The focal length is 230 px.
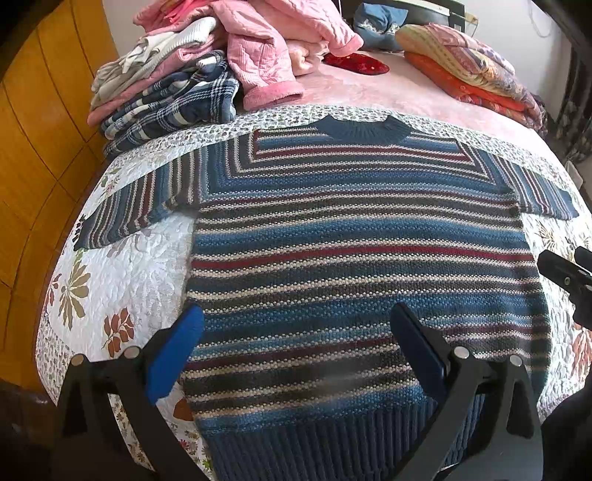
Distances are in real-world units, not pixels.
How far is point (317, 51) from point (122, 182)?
72.8 cm

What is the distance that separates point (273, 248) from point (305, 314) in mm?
86

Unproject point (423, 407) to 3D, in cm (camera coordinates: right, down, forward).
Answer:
(12.2, 16.0, 15.0)

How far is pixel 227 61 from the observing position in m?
0.428

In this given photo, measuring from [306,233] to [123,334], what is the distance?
283 millimetres

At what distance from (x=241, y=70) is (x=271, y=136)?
25.5 centimetres

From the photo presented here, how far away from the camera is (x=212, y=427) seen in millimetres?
157

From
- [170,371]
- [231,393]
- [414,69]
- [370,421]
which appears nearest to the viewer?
[170,371]

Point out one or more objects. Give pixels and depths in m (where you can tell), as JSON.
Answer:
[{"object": "striped sweater", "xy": [356, 251], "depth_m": 0.249}, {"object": "wooden wardrobe", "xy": [37, 148]}]

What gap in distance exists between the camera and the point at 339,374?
183 millimetres

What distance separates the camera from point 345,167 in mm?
331

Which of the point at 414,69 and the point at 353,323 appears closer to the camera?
the point at 353,323

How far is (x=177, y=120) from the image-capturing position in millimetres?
428

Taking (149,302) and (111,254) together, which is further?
(111,254)

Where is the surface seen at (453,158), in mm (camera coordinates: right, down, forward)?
(292, -159, 330)

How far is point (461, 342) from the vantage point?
0.180m

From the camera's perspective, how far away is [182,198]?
11.84 inches

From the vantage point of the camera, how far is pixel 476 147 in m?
0.369
